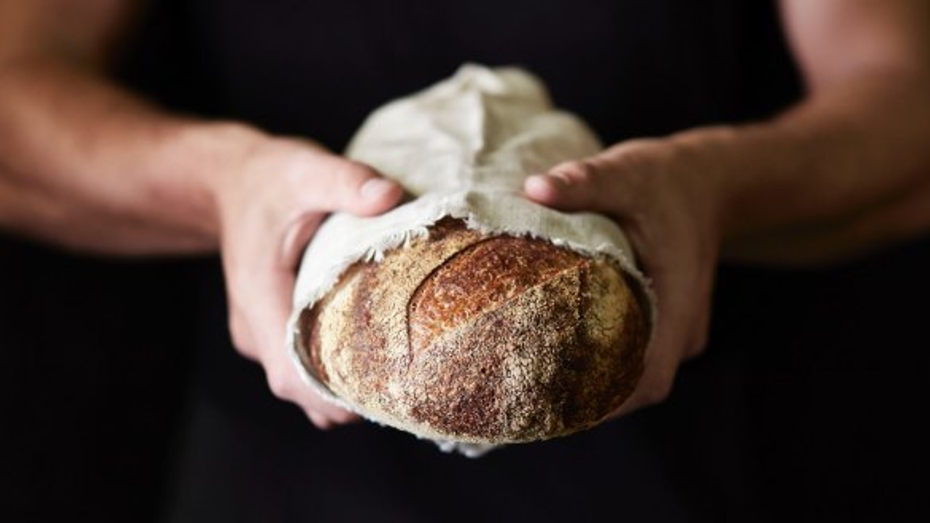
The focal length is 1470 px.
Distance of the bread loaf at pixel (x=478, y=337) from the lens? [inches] 26.4 in
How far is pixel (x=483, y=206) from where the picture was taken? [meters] 0.703 m
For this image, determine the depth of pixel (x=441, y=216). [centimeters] 69.5 cm
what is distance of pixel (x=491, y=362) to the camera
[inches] 26.3 in
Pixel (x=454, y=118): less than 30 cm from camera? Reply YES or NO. NO
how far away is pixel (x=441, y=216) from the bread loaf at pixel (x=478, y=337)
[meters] 0.063 m
